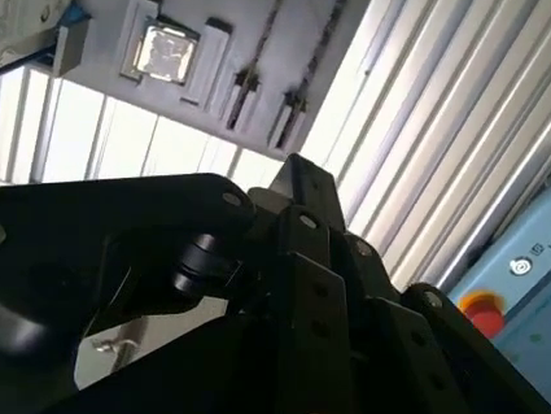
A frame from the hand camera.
Query: Please tell me the depth of the spot at pixel [97, 249] as seen from the camera.
Result: approx. 82mm
Query: Depth reading at the spot at pixel [17, 173]?
Result: approx. 396mm
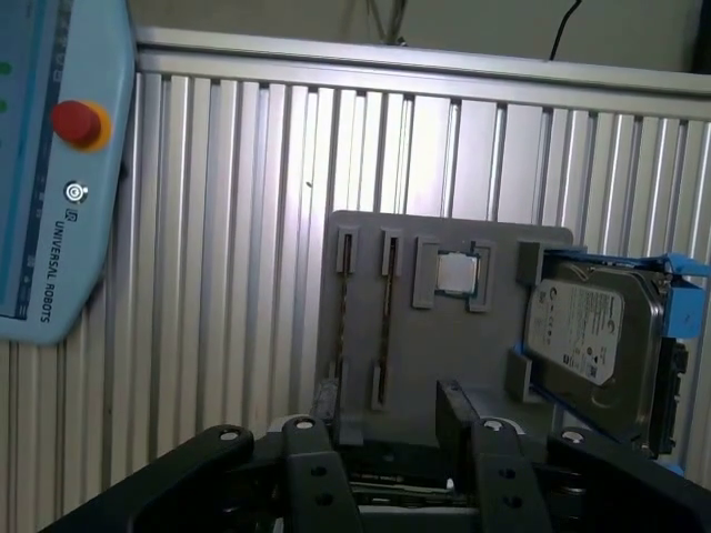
Query: Please tell me the depth of the spot at pixel [197, 212] as seen from the camera.
Result: approx. 363mm
Query: Depth reading at the spot at pixel [581, 345]?
Result: approx. 288mm
